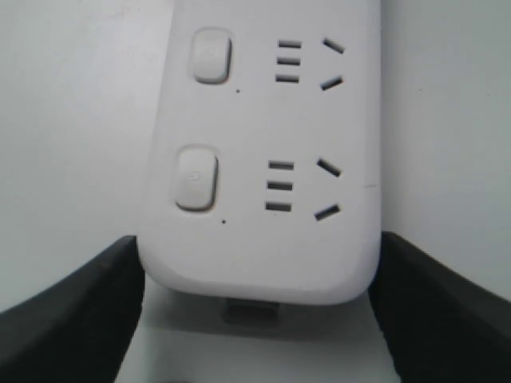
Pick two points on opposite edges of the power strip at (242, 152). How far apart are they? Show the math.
Actual span ~ 6.3 cm
Opposite edges: (152, 152), (378, 152)
Span in the image = 378 - 152 = 226 px
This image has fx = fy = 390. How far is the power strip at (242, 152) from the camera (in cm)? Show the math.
Depth = focal length * actual span / span in the image = 390 * 6.3 / 226 = 10.9 cm
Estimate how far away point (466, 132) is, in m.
0.153
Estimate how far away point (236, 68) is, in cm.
11.5
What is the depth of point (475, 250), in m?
0.140
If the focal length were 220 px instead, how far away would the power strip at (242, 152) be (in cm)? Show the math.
Depth = focal length * actual span / span in the image = 220 * 6.3 / 226 = 6.1 cm
